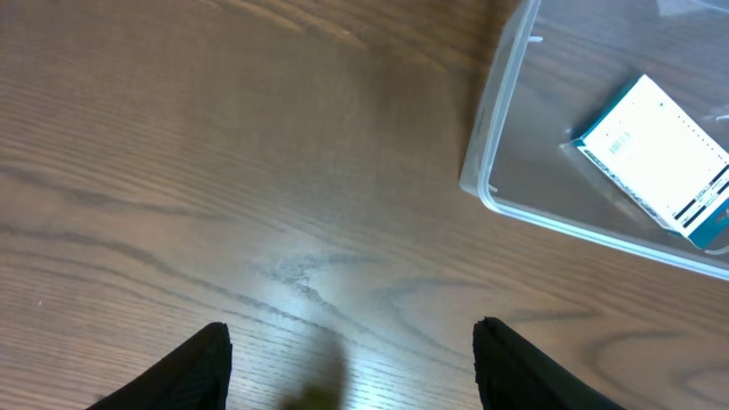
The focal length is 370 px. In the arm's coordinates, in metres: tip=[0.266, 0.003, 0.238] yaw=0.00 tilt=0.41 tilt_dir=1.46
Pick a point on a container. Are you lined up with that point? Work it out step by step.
Container: pixel (578, 46)
Where the gripper would land: (353, 228)
Offset right in the image: about 0.205 m
Offset up in the image: about 0.169 m
Image right, in the arm's axes = (cos(yaw), sin(yaw)) = (cos(0.00), sin(0.00)) = (1.000, 0.000)
Image up, in the arm's axes = (-sin(yaw), cos(yaw)) = (0.000, 1.000)
Move = offset right * image right + offset up * image up = 0.205 * (1.000, 0.000) + 0.169 * (0.000, 1.000) = (0.205, 0.169) m
Goal = tip + move = (0.266, 0.003) + (0.205, 0.169) = (0.471, 0.172) m
Length of the move = sqrt(0.205^2 + 0.169^2) = 0.266 m
Lined up (within 0.02 m)? 0.266 >= 0.02, so no
